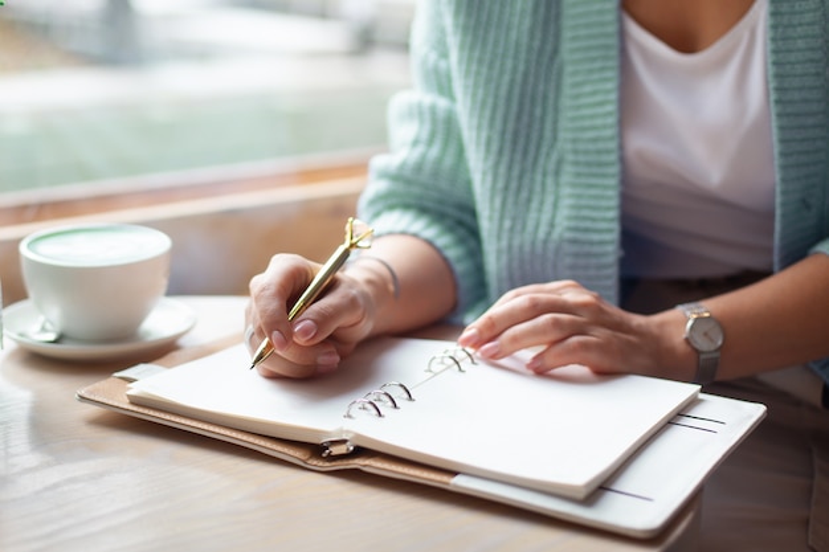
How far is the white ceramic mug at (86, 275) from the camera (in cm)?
94.1
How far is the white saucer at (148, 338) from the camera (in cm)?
97.6
